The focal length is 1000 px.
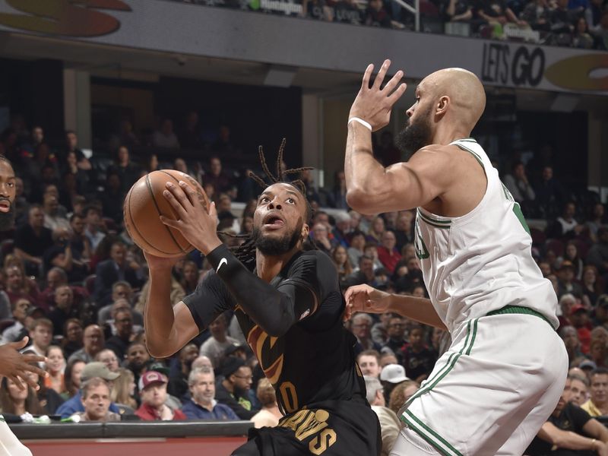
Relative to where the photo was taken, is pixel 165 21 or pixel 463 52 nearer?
pixel 165 21

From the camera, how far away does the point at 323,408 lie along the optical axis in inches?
149

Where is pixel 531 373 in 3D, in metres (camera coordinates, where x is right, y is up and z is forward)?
(0.77, -0.49, 3.38)

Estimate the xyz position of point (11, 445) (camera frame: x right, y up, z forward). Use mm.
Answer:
(-1195, -890, 4102)

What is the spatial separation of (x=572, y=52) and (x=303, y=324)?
49.4 feet

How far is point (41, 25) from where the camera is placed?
1288cm

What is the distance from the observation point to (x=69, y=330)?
9.08 meters

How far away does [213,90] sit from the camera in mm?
18078

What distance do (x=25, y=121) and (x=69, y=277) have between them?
5.32 m

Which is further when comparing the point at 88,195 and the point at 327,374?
the point at 88,195

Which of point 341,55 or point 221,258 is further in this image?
point 341,55

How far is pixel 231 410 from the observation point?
8164mm

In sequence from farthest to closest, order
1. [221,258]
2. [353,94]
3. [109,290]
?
[353,94] → [109,290] → [221,258]

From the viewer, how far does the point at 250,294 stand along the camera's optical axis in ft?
11.3

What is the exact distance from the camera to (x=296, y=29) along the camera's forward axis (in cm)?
1514

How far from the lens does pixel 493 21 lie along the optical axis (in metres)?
17.1

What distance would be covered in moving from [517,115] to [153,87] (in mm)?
8006

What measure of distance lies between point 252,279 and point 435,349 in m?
7.27

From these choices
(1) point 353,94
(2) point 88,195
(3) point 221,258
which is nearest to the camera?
(3) point 221,258

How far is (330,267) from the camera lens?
395cm

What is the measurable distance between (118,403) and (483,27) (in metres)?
11.1

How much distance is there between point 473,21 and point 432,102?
13797 millimetres

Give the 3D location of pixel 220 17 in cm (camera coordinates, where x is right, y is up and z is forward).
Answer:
(-119, 301, 1438)
